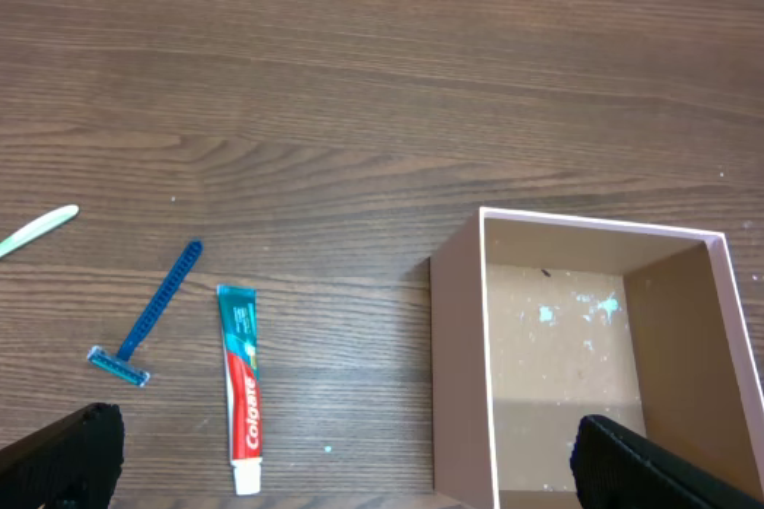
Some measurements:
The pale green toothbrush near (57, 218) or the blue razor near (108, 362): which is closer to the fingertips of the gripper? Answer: blue razor
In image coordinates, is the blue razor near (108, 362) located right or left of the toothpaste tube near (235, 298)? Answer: left
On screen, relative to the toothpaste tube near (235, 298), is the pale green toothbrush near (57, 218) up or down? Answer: up
